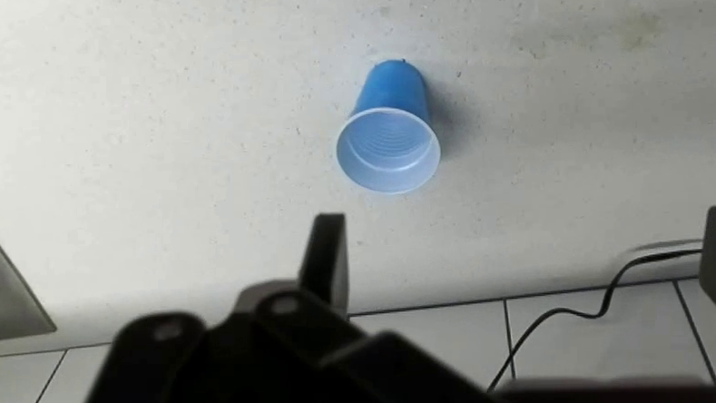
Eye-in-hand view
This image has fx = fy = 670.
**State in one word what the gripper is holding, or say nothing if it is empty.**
nothing

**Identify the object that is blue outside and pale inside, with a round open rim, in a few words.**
a plastic cup

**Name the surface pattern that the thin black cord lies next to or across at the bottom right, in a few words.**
white tiles with dark lines

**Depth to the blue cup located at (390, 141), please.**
The blue cup located at (390, 141) is at a depth of 59.2 centimeters.

